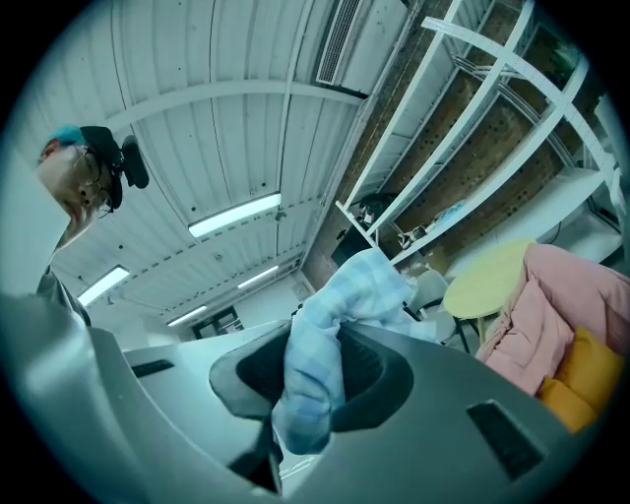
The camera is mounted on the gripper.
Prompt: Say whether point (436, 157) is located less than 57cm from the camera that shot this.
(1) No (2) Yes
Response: 1

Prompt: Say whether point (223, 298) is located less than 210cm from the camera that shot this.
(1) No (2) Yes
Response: 1

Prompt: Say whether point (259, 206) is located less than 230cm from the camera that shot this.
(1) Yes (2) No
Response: 1

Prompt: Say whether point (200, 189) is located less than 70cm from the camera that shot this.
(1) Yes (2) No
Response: 2

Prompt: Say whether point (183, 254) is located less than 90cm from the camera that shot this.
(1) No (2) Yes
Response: 1

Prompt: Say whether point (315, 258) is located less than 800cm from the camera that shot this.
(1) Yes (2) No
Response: 1

